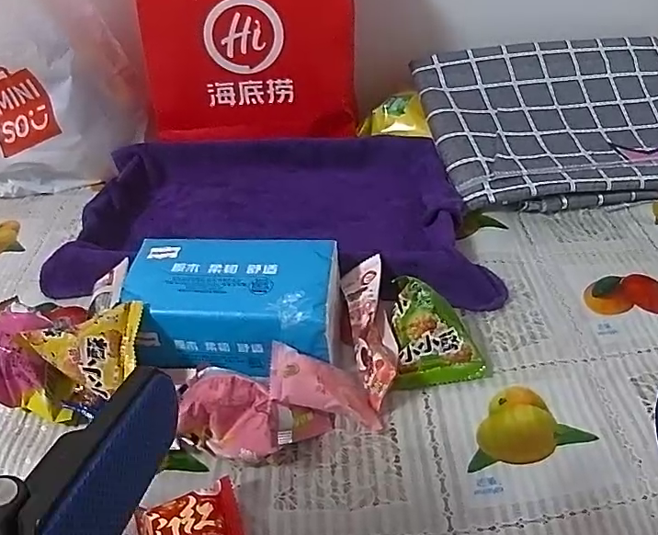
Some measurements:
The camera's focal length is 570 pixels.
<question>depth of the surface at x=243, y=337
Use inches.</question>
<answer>That's 14.6 in.</answer>
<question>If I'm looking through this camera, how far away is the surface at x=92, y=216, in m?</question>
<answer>That's 0.498 m.</answer>
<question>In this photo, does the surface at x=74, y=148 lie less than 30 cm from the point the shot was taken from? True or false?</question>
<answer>false</answer>
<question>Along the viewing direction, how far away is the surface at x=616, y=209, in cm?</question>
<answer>Its depth is about 51.8 cm.</answer>
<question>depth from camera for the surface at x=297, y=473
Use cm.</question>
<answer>It's about 32.6 cm away.</answer>
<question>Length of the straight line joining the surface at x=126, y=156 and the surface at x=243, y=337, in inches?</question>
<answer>Estimated: 12.8 in.</answer>
